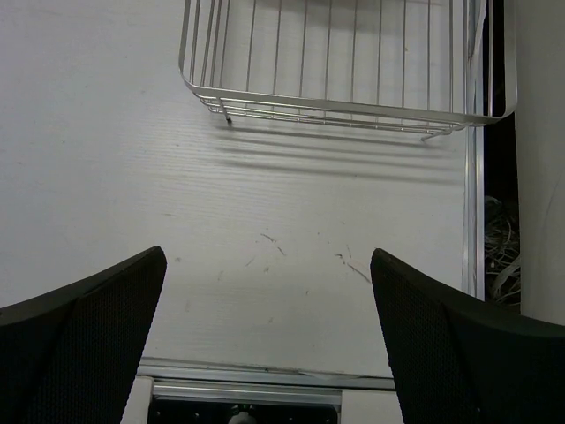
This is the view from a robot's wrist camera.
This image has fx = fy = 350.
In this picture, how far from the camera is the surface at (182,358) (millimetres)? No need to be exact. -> 373
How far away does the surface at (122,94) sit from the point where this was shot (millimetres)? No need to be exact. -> 402
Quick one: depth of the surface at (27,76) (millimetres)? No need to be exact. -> 398
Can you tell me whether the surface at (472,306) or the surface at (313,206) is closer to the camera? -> surface at (472,306)
